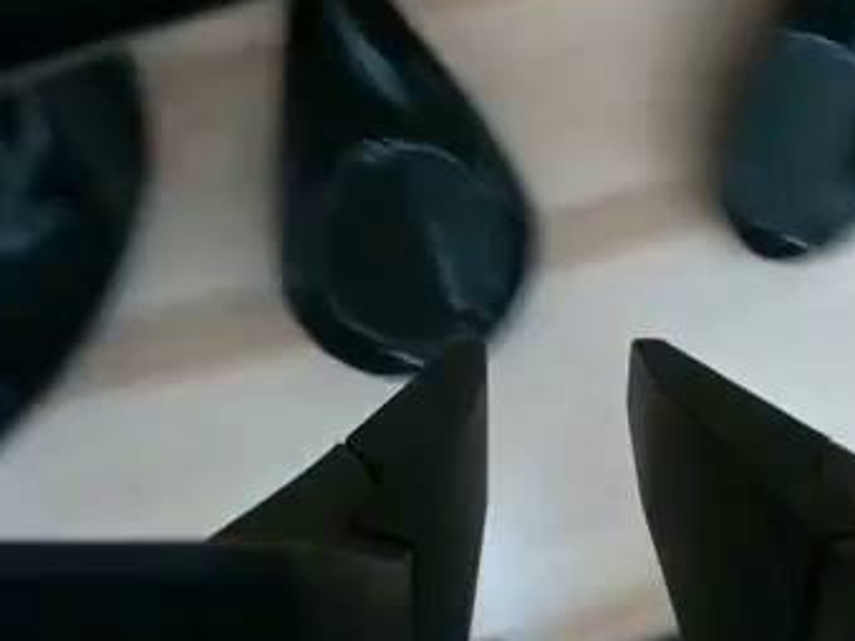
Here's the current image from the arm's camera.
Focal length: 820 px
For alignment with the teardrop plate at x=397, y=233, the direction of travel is left.
